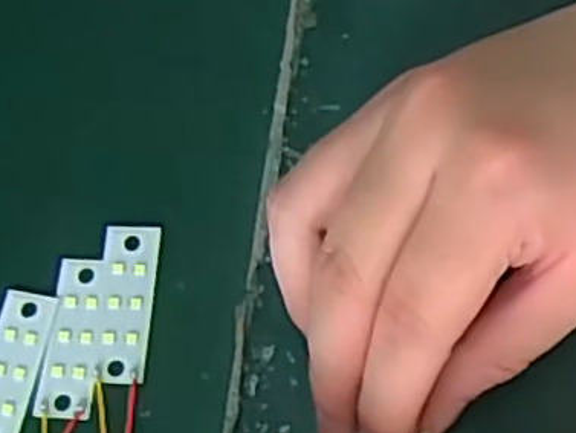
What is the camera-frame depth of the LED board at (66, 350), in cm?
27.0
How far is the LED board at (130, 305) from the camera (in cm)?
27.3
